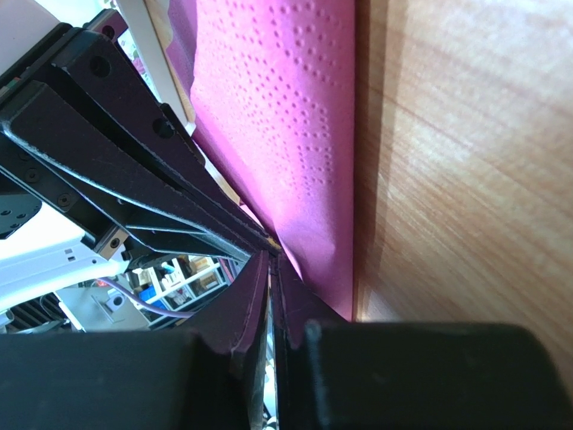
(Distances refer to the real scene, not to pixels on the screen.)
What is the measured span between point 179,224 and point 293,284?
88mm

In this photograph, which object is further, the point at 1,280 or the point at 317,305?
the point at 1,280

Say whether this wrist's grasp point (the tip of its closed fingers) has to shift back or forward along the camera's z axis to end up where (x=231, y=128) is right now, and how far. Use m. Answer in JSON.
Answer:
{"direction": "back", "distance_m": 0.035}

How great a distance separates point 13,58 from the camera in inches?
5.41

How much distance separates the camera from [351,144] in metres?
0.079

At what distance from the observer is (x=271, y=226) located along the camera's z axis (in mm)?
153

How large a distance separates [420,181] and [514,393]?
40 millimetres

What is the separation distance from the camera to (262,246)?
0.170 meters

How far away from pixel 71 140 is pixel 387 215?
0.385 ft

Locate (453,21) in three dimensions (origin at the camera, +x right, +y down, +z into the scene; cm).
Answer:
(1.9, -2.2, 4.4)

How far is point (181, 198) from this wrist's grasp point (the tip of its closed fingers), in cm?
4.5

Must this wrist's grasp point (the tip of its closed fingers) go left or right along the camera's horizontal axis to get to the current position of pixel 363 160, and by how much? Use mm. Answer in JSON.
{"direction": "right", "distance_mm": 23}

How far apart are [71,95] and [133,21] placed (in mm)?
137

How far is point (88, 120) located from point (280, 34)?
0.111 meters

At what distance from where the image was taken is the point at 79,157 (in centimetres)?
13.9

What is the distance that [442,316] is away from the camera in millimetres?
81

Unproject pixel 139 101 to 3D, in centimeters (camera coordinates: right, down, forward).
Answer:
(-5.9, -4.6, 15.2)

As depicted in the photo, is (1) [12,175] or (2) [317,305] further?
(1) [12,175]

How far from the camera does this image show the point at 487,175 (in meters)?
0.051

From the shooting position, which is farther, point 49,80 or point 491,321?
point 49,80

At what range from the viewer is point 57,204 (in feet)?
0.527

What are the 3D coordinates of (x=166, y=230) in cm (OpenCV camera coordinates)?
(-5.6, 0.7, 17.9)

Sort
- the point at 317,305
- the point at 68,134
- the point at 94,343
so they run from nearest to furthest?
the point at 94,343
the point at 317,305
the point at 68,134

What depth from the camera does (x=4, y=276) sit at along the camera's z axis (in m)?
0.417

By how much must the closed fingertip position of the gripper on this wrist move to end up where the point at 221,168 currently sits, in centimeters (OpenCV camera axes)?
(-1.9, -3.5, 0.7)

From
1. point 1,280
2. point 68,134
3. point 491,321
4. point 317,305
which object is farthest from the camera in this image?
point 1,280

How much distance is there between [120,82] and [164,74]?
15.2 centimetres
